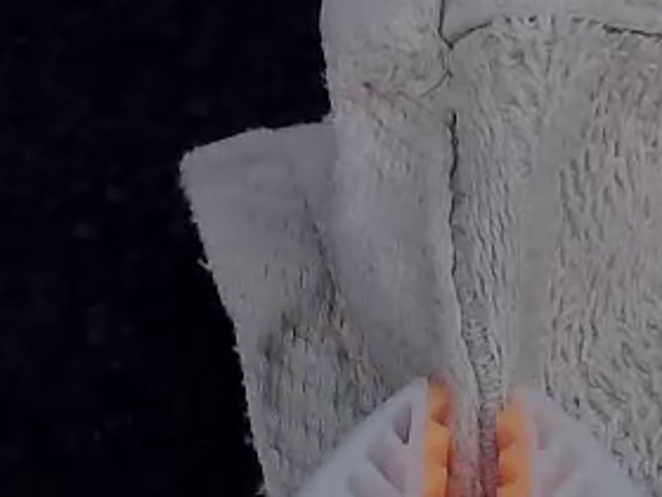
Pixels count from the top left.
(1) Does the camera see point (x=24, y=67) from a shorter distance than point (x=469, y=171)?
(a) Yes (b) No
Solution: (b) No
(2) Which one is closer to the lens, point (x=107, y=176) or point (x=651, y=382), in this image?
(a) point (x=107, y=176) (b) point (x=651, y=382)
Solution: (b) point (x=651, y=382)
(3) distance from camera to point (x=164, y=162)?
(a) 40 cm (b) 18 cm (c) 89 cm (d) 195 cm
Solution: (b) 18 cm
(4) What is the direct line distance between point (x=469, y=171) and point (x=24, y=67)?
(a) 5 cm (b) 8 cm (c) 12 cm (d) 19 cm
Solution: (b) 8 cm
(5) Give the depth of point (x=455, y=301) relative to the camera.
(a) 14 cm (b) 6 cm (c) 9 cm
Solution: (a) 14 cm
